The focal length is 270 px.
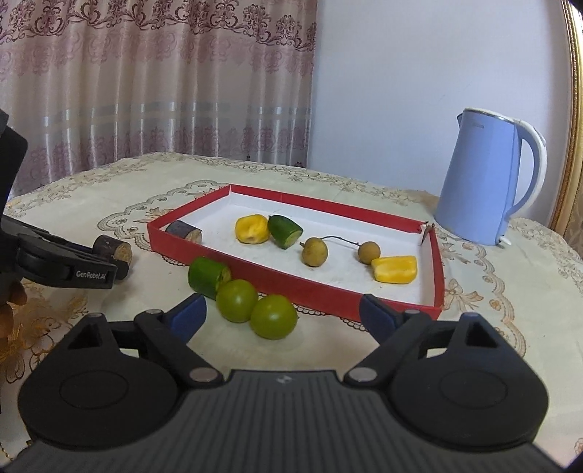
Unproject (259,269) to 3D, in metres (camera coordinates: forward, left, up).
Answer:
(0.233, 0.021, -0.033)

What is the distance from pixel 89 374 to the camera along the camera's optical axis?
4.6 centimetres

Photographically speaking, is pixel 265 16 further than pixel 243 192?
Yes

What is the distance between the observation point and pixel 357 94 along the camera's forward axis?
1.173 metres

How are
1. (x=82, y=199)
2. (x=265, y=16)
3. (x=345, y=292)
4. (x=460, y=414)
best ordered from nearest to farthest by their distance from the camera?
(x=460, y=414), (x=345, y=292), (x=82, y=199), (x=265, y=16)

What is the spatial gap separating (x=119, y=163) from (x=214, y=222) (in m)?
0.575

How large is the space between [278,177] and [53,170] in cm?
85.5

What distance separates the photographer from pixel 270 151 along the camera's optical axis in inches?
54.22

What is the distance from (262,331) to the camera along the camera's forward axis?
7.59 inches

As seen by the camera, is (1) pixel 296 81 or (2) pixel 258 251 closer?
(2) pixel 258 251

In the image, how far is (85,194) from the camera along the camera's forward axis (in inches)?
18.17

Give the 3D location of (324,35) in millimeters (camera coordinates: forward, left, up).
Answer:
(1160, -220, 1034)

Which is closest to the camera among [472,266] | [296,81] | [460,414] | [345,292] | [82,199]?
[460,414]

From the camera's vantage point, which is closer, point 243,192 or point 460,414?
point 460,414

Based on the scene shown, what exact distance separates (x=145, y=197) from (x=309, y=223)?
0.308 m

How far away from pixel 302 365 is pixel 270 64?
1.352 meters

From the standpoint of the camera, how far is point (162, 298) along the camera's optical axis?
230 mm

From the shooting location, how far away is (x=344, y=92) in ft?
3.991

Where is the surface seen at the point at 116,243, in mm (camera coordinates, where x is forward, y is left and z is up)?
(234, 166, -13)

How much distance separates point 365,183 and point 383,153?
0.644 m

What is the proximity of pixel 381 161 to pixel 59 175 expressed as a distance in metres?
1.386

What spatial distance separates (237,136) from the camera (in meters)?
1.160

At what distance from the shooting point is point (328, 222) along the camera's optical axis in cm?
39.5
